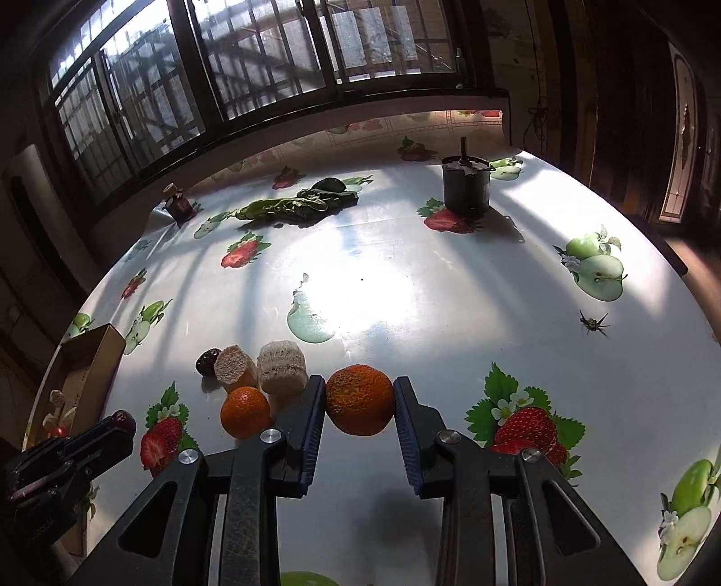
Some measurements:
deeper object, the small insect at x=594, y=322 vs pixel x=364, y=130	pixel x=364, y=130
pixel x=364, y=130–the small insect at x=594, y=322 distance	20.3 inches
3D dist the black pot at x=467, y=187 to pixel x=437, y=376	8.5 inches
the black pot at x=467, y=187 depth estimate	10.6 inches
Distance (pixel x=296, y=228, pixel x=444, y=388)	10.9 inches
